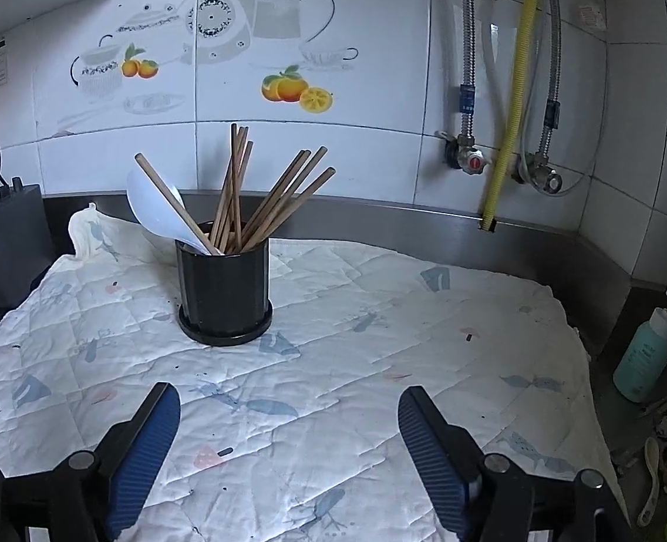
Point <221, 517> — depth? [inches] Approximately 8.0 inches.
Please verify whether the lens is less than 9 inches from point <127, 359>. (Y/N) N.
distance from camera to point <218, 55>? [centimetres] Approximately 42.3 centimetres.
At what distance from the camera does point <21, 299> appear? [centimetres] Approximately 38.2 centimetres.
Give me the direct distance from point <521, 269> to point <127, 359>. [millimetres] Approximately 579 millimetres.
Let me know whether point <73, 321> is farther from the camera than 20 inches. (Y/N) N.
